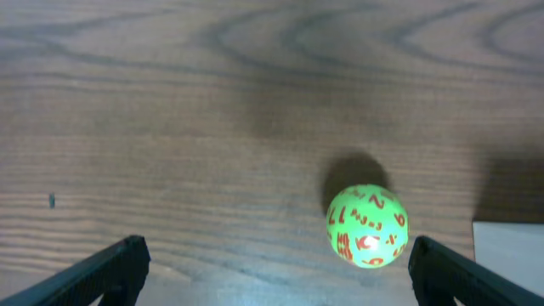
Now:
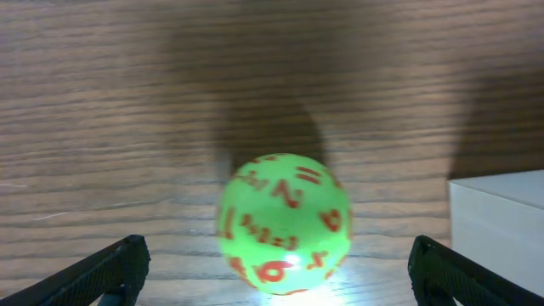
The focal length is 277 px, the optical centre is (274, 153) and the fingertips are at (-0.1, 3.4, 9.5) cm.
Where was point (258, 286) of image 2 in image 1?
[354, 254]
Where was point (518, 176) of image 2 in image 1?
[522, 224]
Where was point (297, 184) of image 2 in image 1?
[381, 197]
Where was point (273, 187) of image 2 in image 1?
[368, 197]
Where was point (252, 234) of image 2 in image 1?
[356, 219]
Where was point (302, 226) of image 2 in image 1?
[384, 219]
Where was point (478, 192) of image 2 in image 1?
[494, 231]
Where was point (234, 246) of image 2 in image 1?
[344, 227]
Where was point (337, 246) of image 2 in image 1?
[403, 234]
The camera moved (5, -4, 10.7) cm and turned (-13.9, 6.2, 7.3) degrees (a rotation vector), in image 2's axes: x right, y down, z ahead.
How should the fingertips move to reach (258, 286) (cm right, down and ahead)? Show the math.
Match in image 1: (354, 254)
Lens distortion: small
Without the rotation = (354, 254) rotated by (13.9, -6.2, -7.3) degrees = (326, 173)
Parallax in y = 173 - 286 = -113 px
Pixels from centre = 173 - 153 = 20 px
Depth = (focal length · move down - pixels from centre · move ahead) / parallax = (277 · (-4) - 20 · 10.7) / (-113) = (-1108 - 214) / (-113) = -1322 / (-113) = 11.7 cm
Right of the camera = (x - centre x) · depth / focal length = (258 - 274) · 11.7 / 277 = -0.7 cm
Down from the camera = (y - centre y) · depth / focal length = (286 - 153) · 11.7 / 277 = 5.6 cm
Offset = (right, down, depth) - fingertips = (-0.7, 5.6, 11.7) - (-0.1, 3.4, 9.5) = (-0.6, 2.2, 2.2) cm
Between the fingers? no
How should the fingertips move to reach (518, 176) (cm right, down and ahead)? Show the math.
Match in image 1: (522, 224)
Lens distortion: small
Without the rotation = (522, 224) rotated by (13.9, -6.2, -7.3) degrees = (471, 126)
Parallax in y = 126 - 176 = -50 px
Pixels from centre = 126 - 153 = -27 px
Depth = (focal length · move down - pixels from centre · move ahead) / parallax = (277 · (-4) - (-27) · 10.7) / (-50) = (-1108 - (-288.9)) / (-50) = -819.1 / (-50) = 16.4 cm
Right of the camera ≈ 14.6 cm
Down from the camera ≈ 1.4 cm
Offset = (right, down, depth) - fingertips = (14.6, 1.4, 16.4) - (-0.1, 3.4, 9.5) = (14.7, -2.0, 6.9) cm
Between the fingers? no
